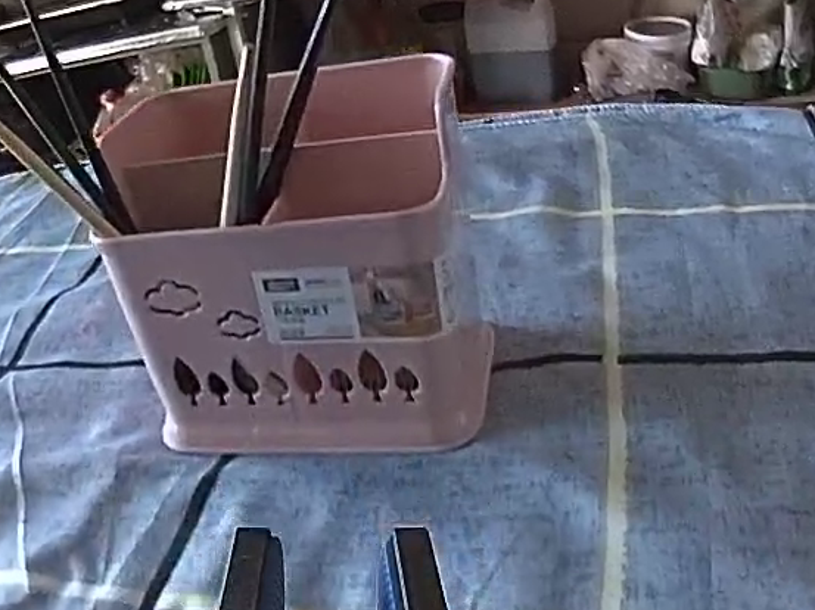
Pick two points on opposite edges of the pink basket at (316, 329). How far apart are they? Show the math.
Real span: about 14.5 cm
Opposite edges: (116, 296), (463, 247)
Apparent span = sqrt((463 - 116)^2 + (296 - 247)^2) = 350 px
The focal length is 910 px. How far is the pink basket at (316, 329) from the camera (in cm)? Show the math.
Depth = focal length * real span / apparent span = 910 * 14.5 / 350 = 37.7 cm
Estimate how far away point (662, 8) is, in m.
1.585
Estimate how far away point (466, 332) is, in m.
0.378
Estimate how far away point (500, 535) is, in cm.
32.2
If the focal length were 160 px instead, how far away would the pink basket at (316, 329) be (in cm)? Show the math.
Depth = focal length * real span / apparent span = 160 * 14.5 / 350 = 6.6 cm
